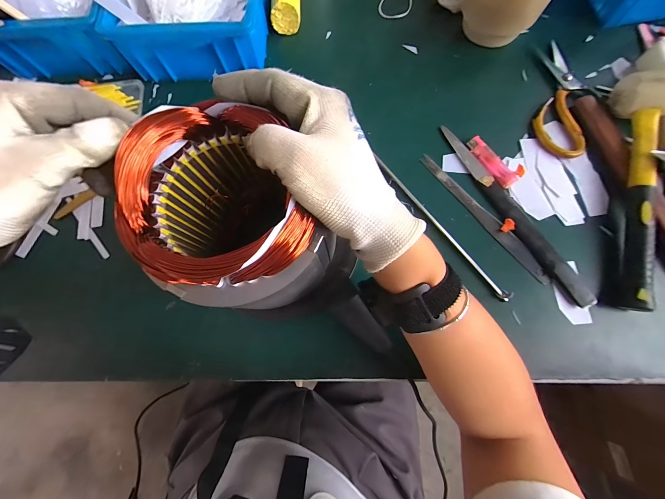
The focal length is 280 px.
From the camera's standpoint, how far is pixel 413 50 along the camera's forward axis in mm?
416

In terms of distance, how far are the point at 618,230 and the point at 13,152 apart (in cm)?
54.3

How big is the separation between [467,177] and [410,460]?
0.433 meters

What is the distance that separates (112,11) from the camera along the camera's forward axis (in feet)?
1.172

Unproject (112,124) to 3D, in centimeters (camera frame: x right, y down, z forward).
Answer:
(-14.4, -8.2, 18.3)

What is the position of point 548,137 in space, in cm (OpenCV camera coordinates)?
(28.3, -14.7, 36.6)

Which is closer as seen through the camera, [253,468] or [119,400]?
[253,468]

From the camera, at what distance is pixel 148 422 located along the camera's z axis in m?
1.022

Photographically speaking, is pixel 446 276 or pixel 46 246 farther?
pixel 46 246

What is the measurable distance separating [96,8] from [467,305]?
1.798 feet

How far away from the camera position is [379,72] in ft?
1.352

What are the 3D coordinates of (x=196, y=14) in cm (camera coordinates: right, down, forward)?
(-17.7, -30.5, 36.4)

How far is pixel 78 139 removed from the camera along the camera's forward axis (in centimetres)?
17.1

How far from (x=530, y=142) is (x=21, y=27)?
670 mm

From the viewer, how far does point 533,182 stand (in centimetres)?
34.7

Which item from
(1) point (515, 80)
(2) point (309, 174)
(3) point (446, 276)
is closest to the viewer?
(2) point (309, 174)

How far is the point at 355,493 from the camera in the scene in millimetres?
368

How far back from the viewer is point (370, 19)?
438 mm

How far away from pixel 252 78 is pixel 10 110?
0.134m

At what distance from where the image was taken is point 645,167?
32.0 centimetres

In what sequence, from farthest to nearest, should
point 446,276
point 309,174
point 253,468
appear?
1. point 253,468
2. point 446,276
3. point 309,174

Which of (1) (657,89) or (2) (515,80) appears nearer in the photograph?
(1) (657,89)

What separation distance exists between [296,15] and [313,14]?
1.83 inches
